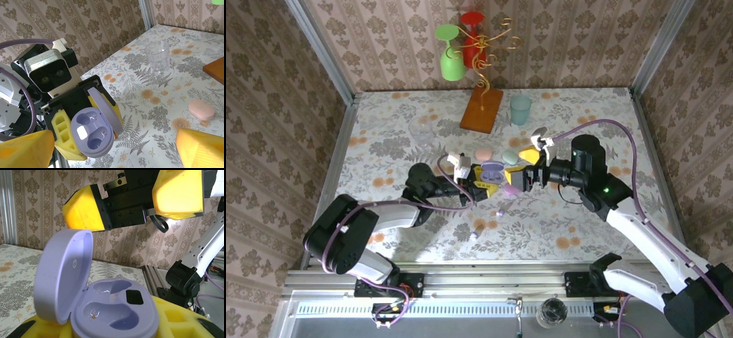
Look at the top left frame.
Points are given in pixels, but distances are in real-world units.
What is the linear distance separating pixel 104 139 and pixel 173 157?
0.250m

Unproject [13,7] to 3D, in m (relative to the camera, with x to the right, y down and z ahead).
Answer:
(-0.389, -0.302, 0.543)

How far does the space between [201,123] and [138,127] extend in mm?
156

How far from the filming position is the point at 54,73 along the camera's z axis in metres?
0.160

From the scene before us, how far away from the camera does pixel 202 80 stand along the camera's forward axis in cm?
41.6

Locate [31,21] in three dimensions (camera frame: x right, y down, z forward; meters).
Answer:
(-0.346, -0.267, 0.589)

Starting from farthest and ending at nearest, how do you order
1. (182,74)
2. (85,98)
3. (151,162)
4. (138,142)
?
(182,74), (138,142), (151,162), (85,98)

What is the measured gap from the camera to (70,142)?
147 mm

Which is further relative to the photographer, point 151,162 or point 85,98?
point 151,162

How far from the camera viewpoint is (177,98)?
408mm

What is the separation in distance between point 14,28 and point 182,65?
686mm

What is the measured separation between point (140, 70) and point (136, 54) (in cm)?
13.1

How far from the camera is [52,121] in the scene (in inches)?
6.54

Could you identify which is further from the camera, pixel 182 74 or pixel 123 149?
pixel 182 74

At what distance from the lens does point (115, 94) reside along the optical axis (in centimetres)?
52.2

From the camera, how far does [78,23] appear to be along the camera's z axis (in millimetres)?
678

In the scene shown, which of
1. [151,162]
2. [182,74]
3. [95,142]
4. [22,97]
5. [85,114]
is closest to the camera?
[95,142]

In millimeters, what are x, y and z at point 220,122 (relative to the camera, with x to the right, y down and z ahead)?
(254, 91, 318)

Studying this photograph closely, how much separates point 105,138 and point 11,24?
0.658 m

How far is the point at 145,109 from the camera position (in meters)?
0.425

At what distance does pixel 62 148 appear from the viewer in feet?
0.474

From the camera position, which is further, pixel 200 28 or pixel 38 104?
pixel 200 28

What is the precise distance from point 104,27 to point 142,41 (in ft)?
0.727
